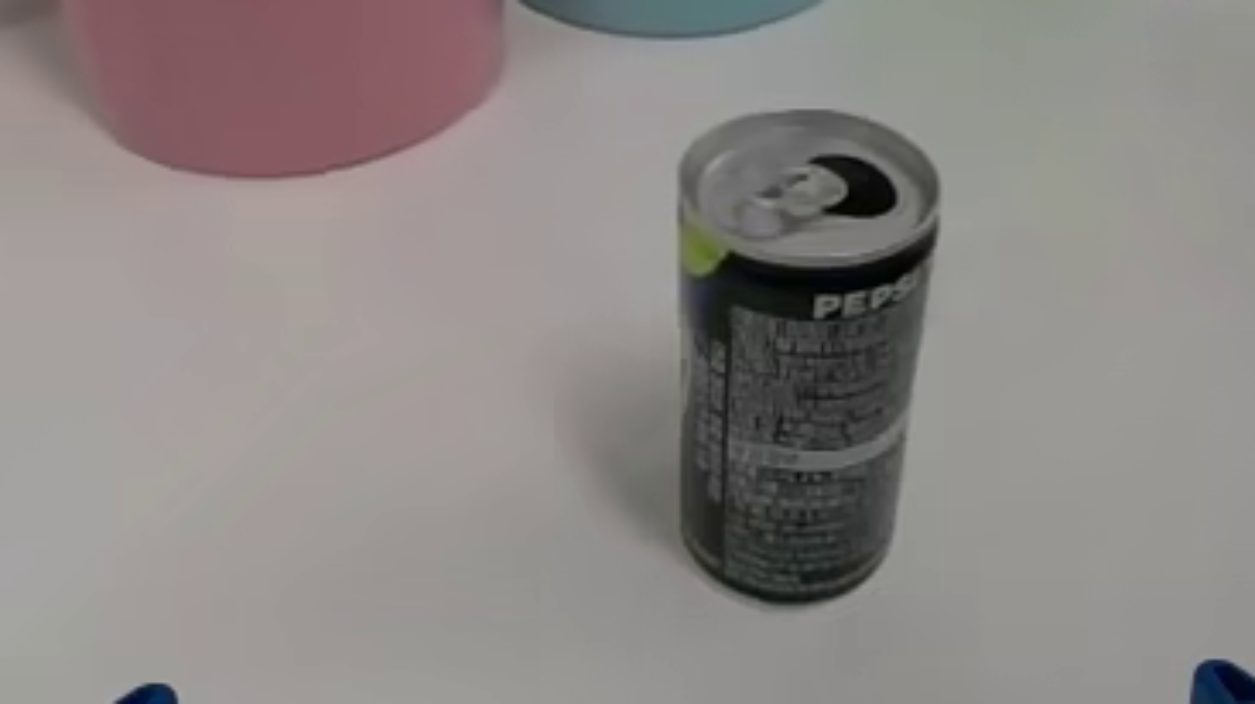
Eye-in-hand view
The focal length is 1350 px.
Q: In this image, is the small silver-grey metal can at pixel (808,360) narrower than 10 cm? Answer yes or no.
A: yes
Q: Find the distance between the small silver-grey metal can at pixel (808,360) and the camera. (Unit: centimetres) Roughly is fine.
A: approximately 26 cm
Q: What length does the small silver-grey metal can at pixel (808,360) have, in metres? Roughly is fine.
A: approximately 0.11 m
